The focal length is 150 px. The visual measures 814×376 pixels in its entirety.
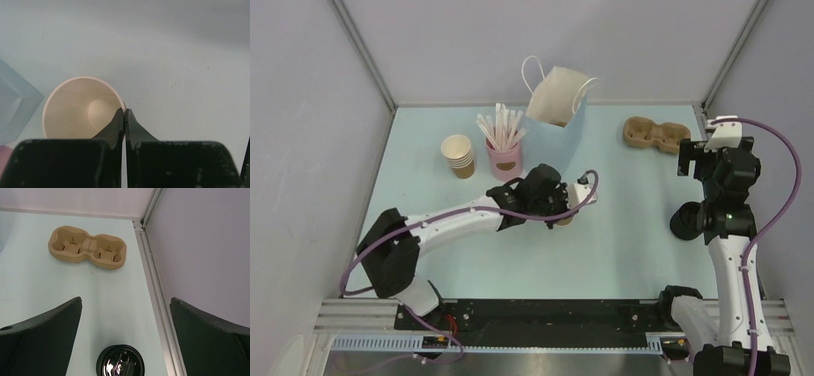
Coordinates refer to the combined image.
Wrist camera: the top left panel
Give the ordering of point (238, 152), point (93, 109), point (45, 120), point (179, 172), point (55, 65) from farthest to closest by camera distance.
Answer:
point (55, 65) > point (238, 152) > point (93, 109) > point (45, 120) > point (179, 172)

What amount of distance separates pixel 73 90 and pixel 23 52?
0.208 meters

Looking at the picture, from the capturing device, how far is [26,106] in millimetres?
259

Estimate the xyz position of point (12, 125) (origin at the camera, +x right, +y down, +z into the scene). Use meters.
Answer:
(-0.193, 0.051, 0.256)

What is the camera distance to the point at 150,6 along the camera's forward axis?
0.262 metres

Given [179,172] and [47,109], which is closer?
[179,172]

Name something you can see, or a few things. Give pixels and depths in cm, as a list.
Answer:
- open-topped tan paper cup (74,111): 18.5 cm

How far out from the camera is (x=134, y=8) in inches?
10.47

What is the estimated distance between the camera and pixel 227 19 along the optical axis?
24.5cm

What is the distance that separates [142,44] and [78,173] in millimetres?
259

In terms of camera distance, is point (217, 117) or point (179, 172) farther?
point (217, 117)

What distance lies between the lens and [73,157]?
3.1 centimetres

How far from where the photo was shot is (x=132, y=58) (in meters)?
0.266

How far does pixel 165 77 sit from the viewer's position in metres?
0.258

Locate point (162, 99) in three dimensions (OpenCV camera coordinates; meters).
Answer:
(0.062, 0.006, 0.258)

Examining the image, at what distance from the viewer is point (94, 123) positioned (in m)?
0.210

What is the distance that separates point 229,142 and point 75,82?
0.821 feet

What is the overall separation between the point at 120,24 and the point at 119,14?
17 millimetres
